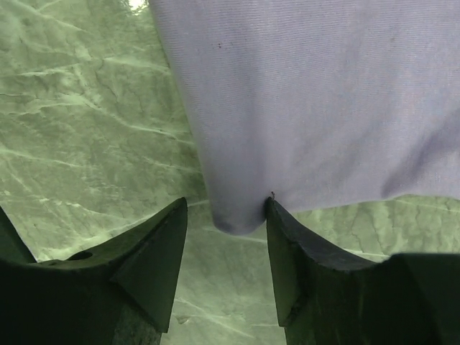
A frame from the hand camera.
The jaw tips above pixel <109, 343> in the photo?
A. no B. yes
B. yes
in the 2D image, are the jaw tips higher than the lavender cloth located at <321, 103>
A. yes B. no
B. no
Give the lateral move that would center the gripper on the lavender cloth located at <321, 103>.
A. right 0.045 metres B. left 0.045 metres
A. right 0.045 metres
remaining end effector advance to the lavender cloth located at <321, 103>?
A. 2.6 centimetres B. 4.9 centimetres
A. 2.6 centimetres
